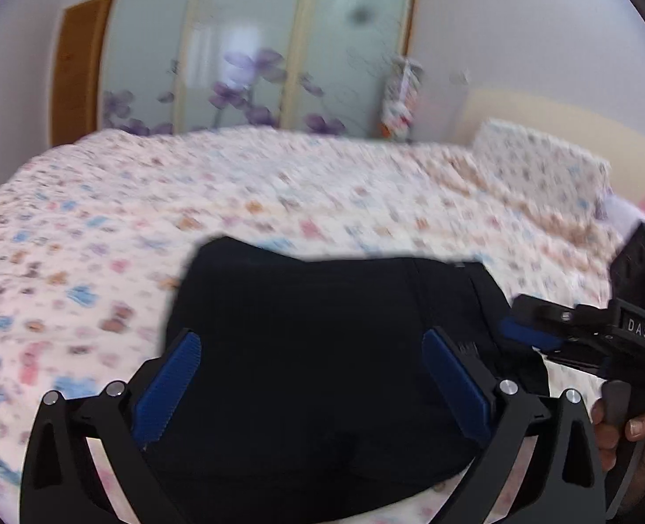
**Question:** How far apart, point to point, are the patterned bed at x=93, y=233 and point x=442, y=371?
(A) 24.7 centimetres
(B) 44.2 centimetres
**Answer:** B

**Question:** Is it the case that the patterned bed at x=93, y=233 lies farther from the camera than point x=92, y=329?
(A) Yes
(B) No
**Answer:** A

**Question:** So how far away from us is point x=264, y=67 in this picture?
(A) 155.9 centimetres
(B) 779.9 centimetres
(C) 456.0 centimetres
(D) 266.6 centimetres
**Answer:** A

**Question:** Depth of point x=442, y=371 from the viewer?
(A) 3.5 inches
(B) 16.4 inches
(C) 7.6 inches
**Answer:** A

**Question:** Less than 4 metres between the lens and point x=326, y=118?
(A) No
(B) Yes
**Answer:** B

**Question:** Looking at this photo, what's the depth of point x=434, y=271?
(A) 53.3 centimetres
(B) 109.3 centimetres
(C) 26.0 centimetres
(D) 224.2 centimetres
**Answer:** C

